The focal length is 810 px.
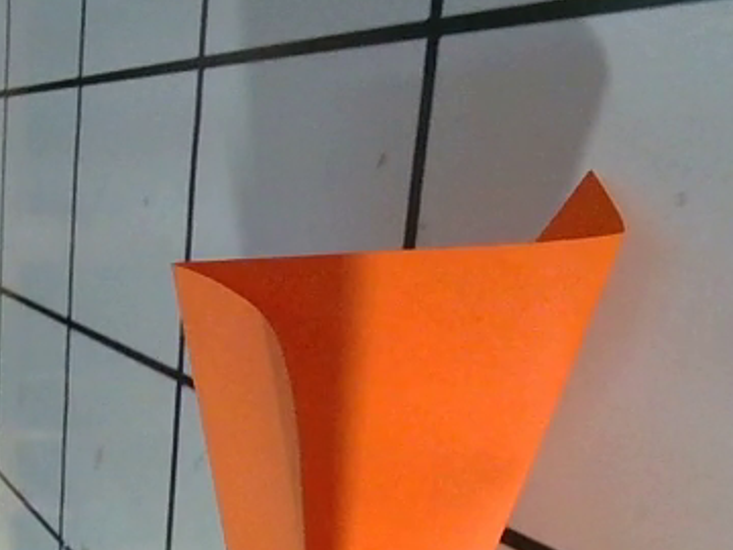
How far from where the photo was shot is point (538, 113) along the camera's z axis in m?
0.157

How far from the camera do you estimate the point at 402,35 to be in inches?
7.26

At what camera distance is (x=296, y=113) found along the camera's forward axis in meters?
0.213

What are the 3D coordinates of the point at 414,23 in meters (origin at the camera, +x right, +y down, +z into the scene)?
(0.010, -0.054, 0.182)

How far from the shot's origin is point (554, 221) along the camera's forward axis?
5.94 inches

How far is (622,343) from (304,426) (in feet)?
0.197

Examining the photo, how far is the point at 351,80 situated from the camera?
7.77 inches

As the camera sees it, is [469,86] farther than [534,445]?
Yes

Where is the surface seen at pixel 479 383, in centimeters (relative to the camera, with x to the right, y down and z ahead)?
(1.7, 1.7, 12.7)

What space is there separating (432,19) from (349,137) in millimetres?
34

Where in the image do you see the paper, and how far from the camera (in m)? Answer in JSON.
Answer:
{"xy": [391, 416], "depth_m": 0.119}

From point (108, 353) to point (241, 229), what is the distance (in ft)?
0.341

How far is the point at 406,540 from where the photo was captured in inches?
4.84

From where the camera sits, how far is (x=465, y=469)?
12.8 cm

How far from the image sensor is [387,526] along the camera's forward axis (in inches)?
4.72

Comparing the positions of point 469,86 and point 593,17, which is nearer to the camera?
point 593,17

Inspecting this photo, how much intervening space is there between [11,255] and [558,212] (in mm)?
325

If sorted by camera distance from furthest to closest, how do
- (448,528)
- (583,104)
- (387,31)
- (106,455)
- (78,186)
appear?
(78,186) > (106,455) > (387,31) > (583,104) > (448,528)
